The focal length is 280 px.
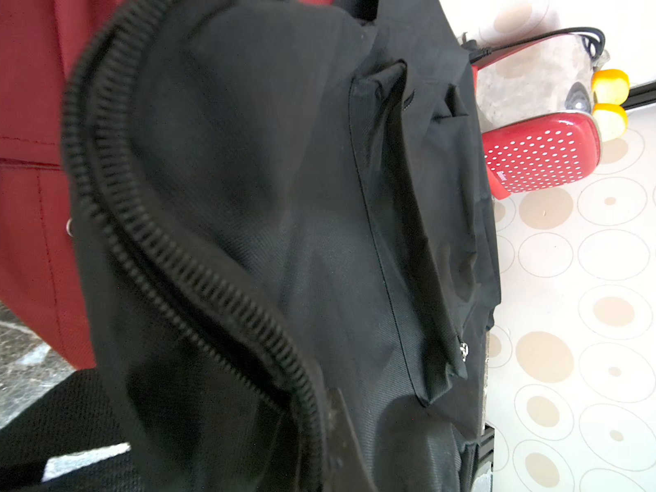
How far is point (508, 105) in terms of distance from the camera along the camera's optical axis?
499 millimetres

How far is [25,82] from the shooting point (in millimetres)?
119

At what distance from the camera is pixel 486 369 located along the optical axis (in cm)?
66.5

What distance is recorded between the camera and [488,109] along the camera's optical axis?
0.524 metres

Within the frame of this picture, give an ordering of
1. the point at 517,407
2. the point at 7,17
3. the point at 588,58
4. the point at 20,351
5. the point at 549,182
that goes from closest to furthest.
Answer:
the point at 7,17 < the point at 20,351 < the point at 588,58 < the point at 549,182 < the point at 517,407

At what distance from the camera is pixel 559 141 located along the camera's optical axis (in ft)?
1.575

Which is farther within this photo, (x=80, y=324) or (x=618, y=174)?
(x=618, y=174)

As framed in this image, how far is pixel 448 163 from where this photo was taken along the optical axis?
29.1 centimetres

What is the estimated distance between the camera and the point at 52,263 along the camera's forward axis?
125 mm

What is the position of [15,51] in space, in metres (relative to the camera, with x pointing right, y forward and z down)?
(-0.142, 0.116, -0.083)

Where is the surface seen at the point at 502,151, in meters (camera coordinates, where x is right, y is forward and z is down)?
(0.319, 0.525, -0.162)

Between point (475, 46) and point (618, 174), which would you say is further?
point (618, 174)

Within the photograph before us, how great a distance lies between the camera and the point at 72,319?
0.129 metres

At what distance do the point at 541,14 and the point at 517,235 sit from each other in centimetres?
44.8

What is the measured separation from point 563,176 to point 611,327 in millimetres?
312

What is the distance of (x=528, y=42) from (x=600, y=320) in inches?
21.46

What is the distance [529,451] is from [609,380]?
0.223m

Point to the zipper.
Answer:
(160,263)
